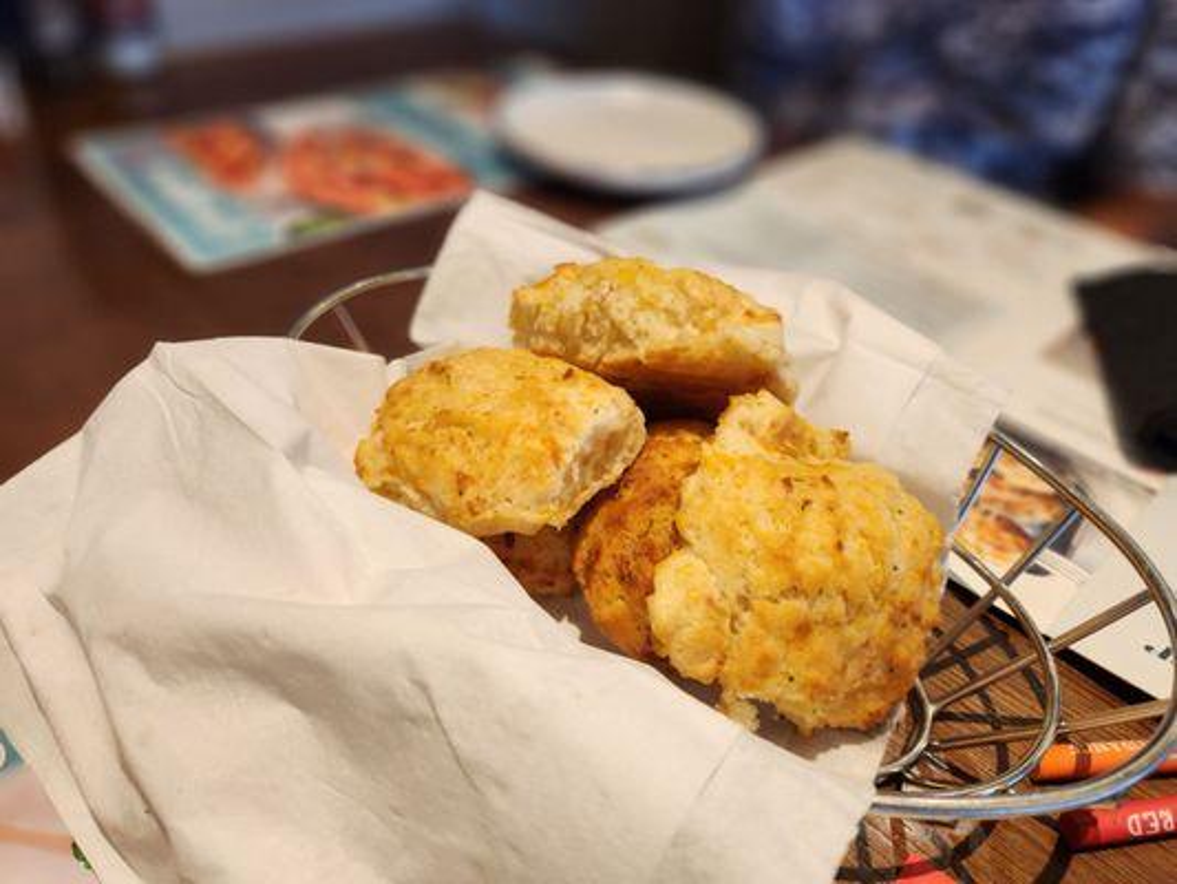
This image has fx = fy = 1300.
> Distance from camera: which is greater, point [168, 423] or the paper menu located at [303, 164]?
The paper menu located at [303, 164], it's more distant.
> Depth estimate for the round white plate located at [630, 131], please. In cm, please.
The round white plate located at [630, 131] sits about 89.4 centimeters away.
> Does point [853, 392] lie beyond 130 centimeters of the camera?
Nope.
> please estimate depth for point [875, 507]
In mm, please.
That's 476 millimeters.
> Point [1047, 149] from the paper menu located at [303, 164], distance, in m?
I get 0.582 meters.
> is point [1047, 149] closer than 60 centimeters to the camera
Nope.
